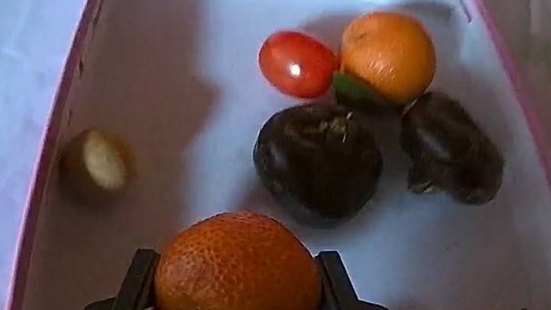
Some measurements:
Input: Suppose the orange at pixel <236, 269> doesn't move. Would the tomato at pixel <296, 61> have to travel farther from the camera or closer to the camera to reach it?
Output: Closer.
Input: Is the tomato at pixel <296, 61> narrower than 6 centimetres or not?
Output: Yes.
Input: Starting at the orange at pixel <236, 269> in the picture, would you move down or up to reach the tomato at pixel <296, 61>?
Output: Up.
